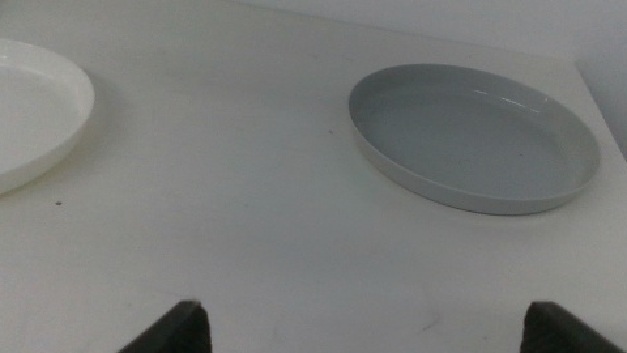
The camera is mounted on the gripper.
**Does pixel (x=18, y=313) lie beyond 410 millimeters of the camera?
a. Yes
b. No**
b

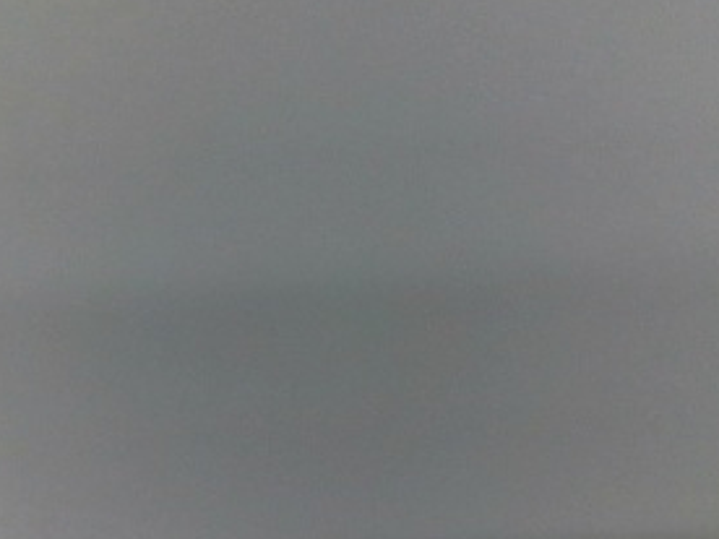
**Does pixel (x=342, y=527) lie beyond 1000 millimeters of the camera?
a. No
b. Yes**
a

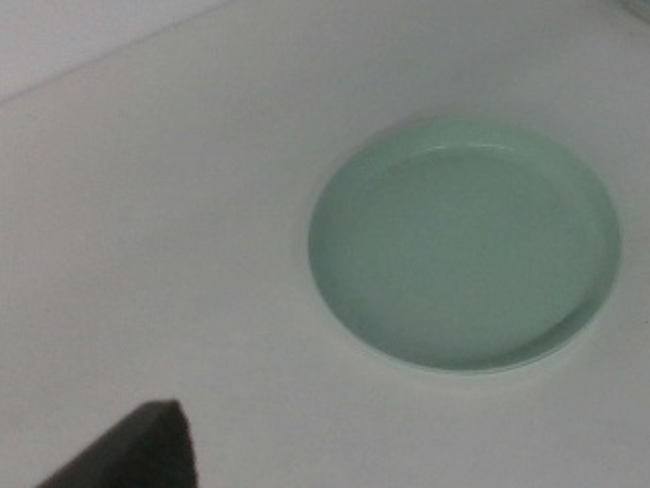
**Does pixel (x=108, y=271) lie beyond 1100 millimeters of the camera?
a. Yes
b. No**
b

